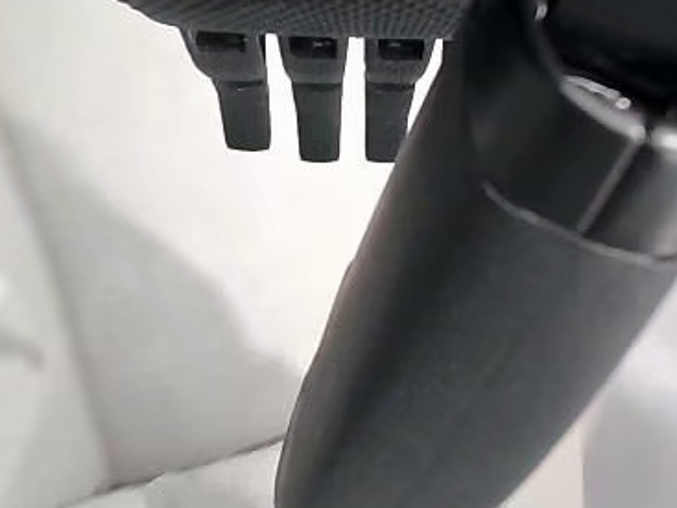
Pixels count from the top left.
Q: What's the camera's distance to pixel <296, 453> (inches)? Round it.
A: 4 inches
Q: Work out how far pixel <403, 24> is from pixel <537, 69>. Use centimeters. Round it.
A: 3 centimeters
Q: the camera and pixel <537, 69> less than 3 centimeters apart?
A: Nope
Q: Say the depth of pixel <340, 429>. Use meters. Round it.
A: 0.09 meters
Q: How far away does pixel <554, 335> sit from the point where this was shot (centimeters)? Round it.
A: 6 centimeters
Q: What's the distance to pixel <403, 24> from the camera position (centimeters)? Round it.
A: 8 centimeters
